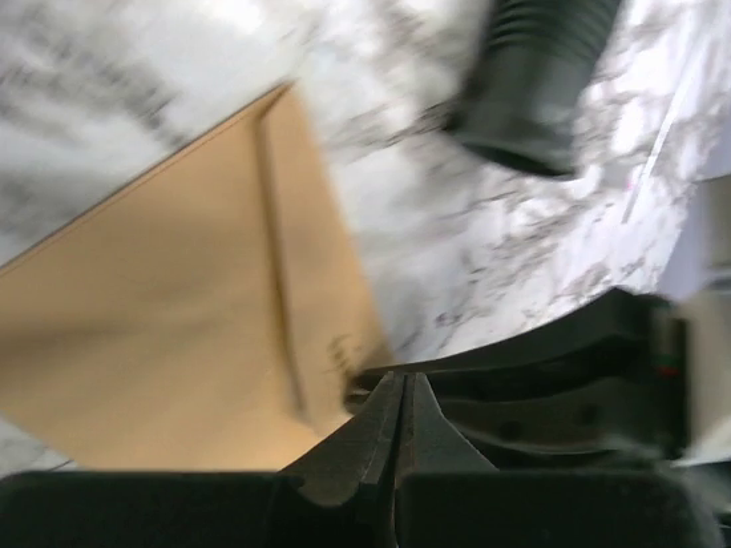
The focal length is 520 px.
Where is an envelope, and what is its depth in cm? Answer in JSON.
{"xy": [190, 327], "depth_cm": 15.5}
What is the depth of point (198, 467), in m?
0.179
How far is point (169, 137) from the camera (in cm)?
12.9
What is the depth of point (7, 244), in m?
0.111
